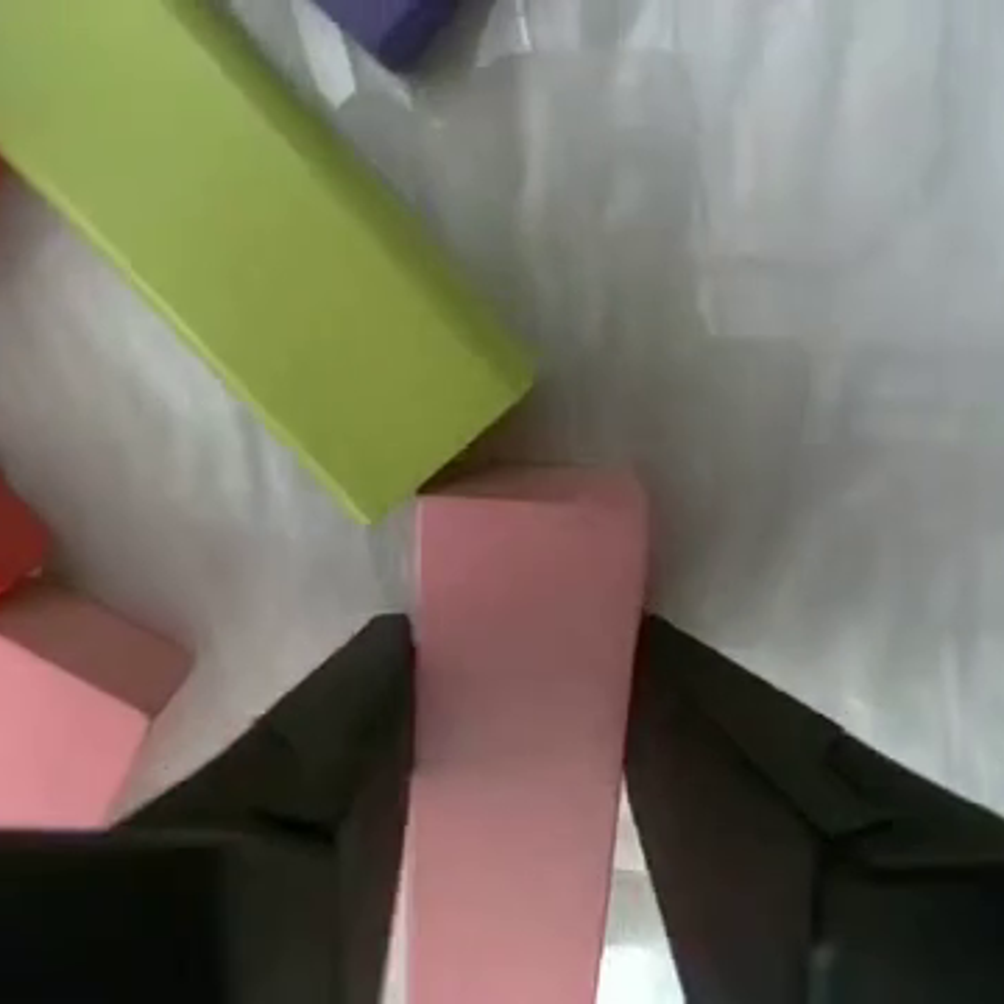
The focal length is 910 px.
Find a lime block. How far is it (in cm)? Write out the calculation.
Location: (204, 227)
Opposite edges: (119, 269), (294, 97)
Size in the image = √((294 − 119)² + (269 − 97)²) = 245 px
Real size ≈ 2.4 cm
Depth = focal length × real size ÷ size in the image = 910 × 2.4 ÷ 245 = 8.9 cm
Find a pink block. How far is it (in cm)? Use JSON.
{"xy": [517, 695], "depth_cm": 9.8}
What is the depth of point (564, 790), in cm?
10.0
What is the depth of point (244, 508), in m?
0.111
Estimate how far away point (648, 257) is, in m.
0.096
